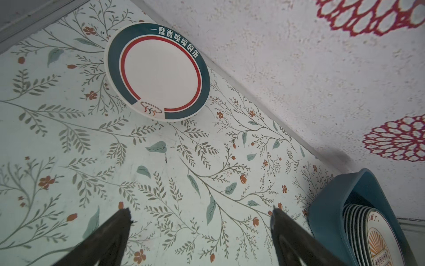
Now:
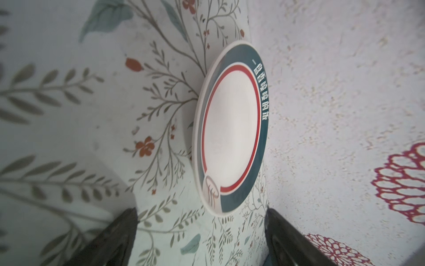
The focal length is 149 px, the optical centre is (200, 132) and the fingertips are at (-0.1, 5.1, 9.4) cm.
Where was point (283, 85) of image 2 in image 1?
[203, 25]
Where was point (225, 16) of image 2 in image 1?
[119, 22]
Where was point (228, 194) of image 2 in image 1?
[179, 111]
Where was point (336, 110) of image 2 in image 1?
[241, 6]
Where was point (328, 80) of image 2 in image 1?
out of view
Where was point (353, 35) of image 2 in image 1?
out of view
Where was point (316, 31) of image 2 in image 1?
out of view
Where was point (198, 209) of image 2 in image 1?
[152, 125]
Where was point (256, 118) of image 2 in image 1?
[188, 59]
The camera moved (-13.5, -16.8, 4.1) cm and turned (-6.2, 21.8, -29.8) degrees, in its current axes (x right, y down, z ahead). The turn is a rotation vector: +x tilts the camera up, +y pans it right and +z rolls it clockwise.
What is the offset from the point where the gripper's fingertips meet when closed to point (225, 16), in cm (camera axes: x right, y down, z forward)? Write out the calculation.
Same point in image 1: (119, 22)
Lens distortion: small
Corrected for the turn = (119, 22) rotated by (6.2, -21.8, 29.8) degrees = (119, -95)
Disparity in y = -95 - 16 = -111 px
Pixels from centre = -95 - 132 = -227 px
Depth = (focal length · move down - pixels from centre · move ahead) / disparity = (149 · (-16.8) - (-227) · 4.1) / (-111) = (-2503.2 - (-930.7)) / (-111) = -1572.5 / (-111) = 14.2 cm
Right of the camera ≈ 2.5 cm
Down from the camera ≈ -10.4 cm
Offset = (right, down, depth) - fingertips = (2.5, -10.4, 14.2) - (-0.1, 5.1, 9.4) = (2.6, -15.5, 4.8) cm
Between the fingers? no
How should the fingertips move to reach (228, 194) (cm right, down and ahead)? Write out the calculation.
Same point in image 1: (179, 111)
Lens distortion: small
Corrected for the turn = (179, 111) rotated by (6.2, -21.8, 29.8) degrees = (137, 66)
Disparity in y = 66 - 194 = -128 px
Pixels from centre = 66 - 132 = -66 px
Depth = (focal length · move down - pixels from centre · move ahead) / disparity = (149 · (-16.8) - (-66) · 4.1) / (-128) = (-2503.2 - (-270.6)) / (-128) = -2232.6 / (-128) = 17.4 cm
Right of the camera ≈ 3.3 cm
Down from the camera ≈ 6.9 cm
Offset = (right, down, depth) - fingertips = (3.3, 6.9, 17.4) - (-0.1, 5.1, 9.4) = (3.4, 1.8, 8.0) cm
Between the fingers? no
